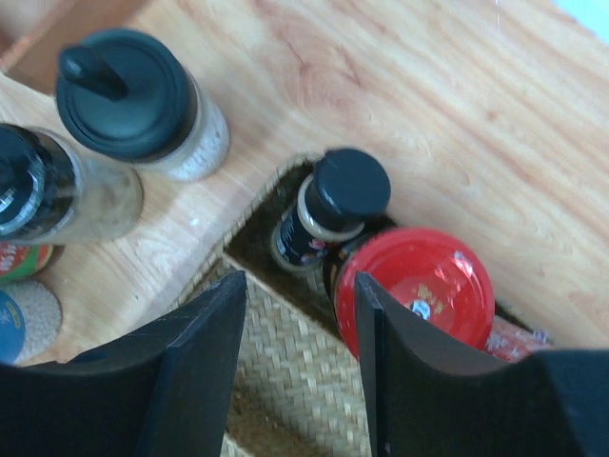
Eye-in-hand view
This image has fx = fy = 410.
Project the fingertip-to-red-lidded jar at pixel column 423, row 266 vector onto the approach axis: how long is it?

14 millimeters

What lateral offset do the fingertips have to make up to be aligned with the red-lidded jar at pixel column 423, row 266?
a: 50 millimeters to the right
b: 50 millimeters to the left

a: 50 millimeters to the right

